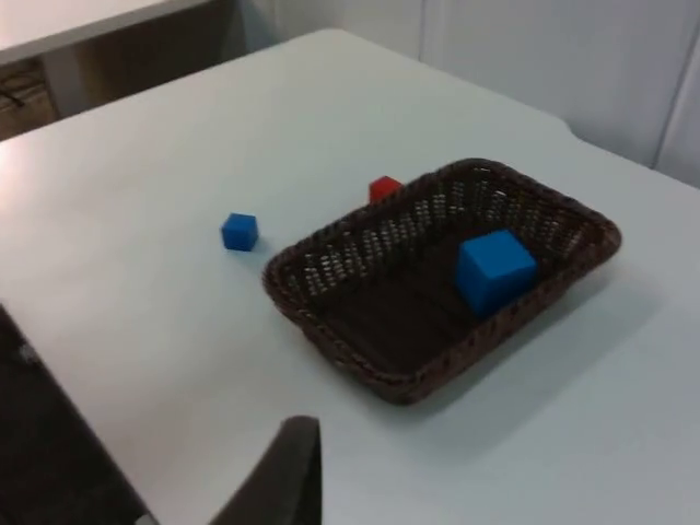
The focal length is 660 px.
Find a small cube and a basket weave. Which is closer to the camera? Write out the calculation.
Small cube: at (497, 268), depth ≈ 57.4 cm
Basket weave: at (368, 289), depth ≈ 64.0 cm
Compare the depths: 57.4 < 64.0
Answer: small cube
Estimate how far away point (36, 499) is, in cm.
128.3
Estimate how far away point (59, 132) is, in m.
0.899
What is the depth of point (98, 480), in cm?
130.8
